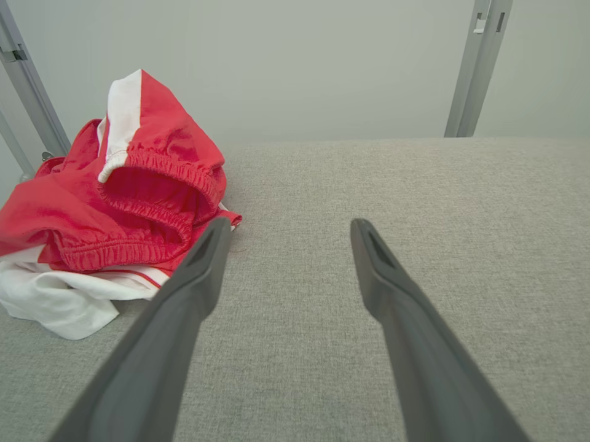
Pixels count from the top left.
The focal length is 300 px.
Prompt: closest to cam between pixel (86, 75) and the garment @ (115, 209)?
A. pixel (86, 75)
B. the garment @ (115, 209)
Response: B

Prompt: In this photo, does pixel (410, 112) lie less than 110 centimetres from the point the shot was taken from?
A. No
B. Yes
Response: B

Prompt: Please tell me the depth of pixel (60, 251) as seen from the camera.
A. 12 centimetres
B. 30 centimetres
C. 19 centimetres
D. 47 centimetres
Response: C

